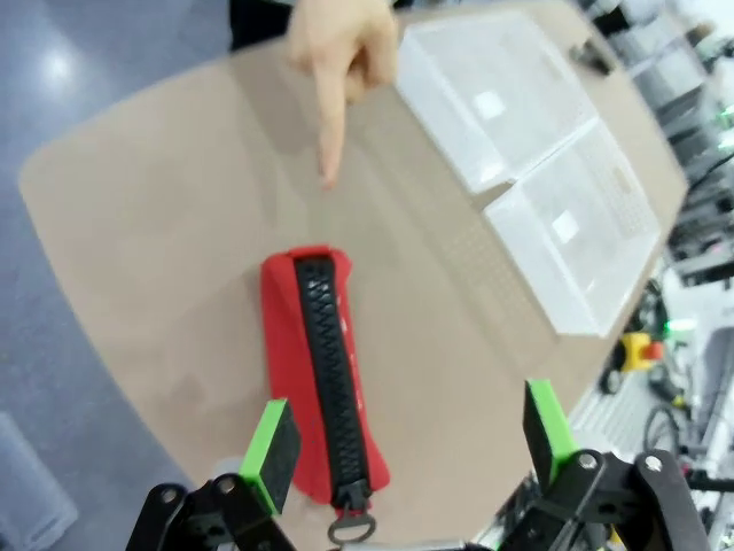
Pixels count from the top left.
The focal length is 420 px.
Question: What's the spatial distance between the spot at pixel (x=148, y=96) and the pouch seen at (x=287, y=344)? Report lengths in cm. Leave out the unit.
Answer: 28.6

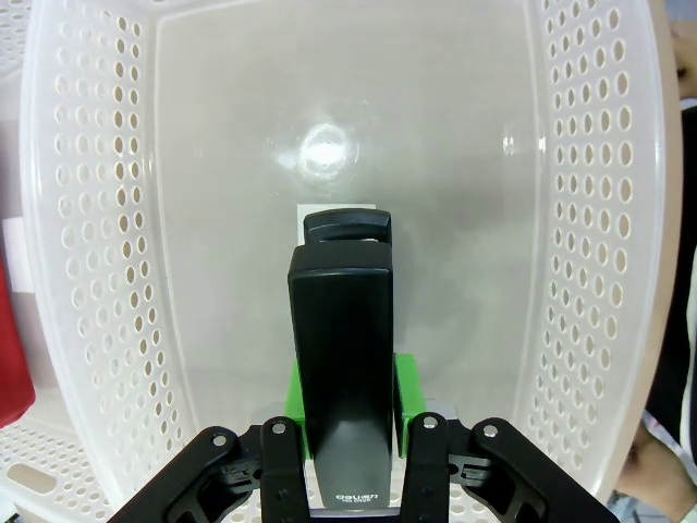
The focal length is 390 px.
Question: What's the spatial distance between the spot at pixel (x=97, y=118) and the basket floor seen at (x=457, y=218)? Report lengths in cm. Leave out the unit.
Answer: 16.4

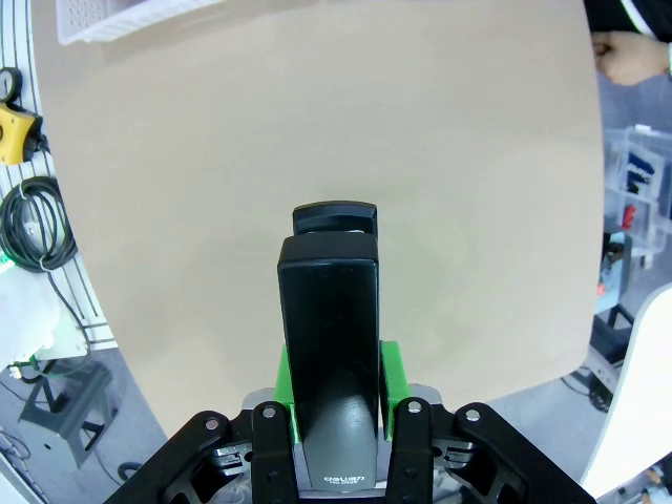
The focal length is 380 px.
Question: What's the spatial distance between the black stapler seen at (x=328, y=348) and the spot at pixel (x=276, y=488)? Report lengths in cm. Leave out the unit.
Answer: 4.0

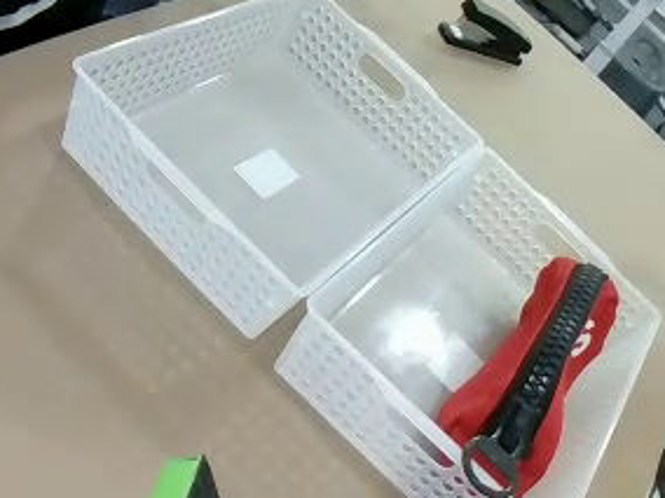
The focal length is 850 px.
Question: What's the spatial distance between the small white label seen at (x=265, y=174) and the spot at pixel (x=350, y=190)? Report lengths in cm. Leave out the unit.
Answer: 7.6

